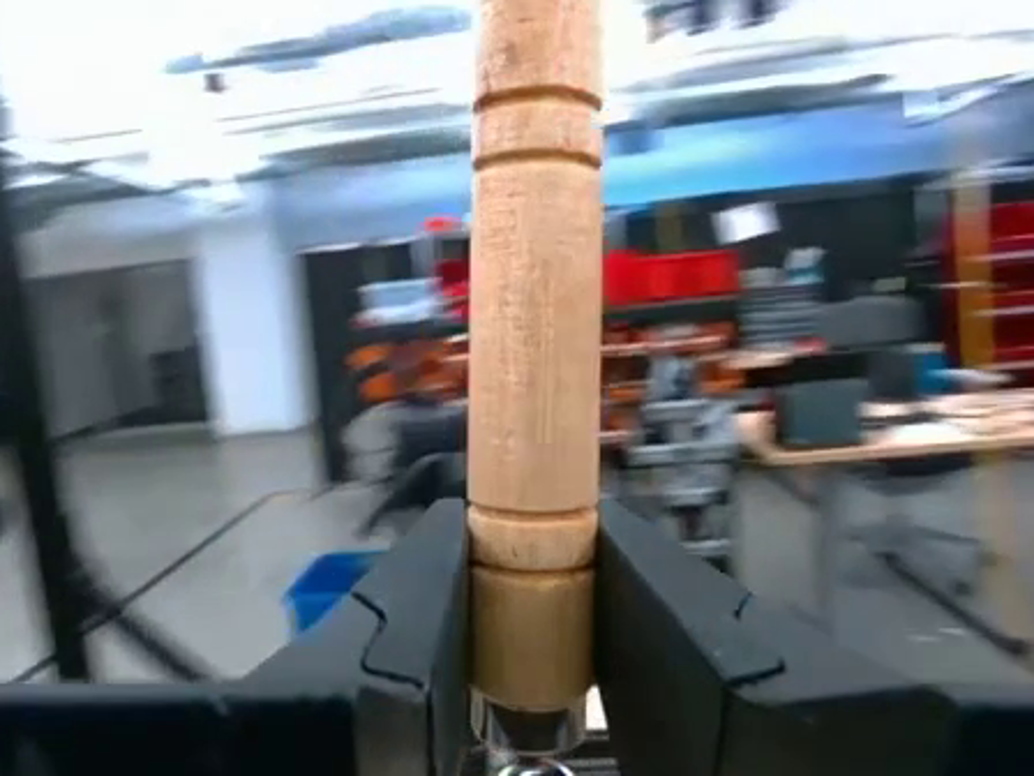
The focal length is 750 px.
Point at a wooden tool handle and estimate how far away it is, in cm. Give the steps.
Location: (538, 105)
Endpoints: (471, 346), (598, 346)
Apparent span = 598 - 471 = 127 px
Actual span ~ 1.5 cm
Distance from the camera = focal length * actual span / apparent span = 750 * 1.5 / 127 = 8.9 cm
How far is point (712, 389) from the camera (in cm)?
217.9
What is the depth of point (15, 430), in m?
0.678
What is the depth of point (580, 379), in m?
0.089
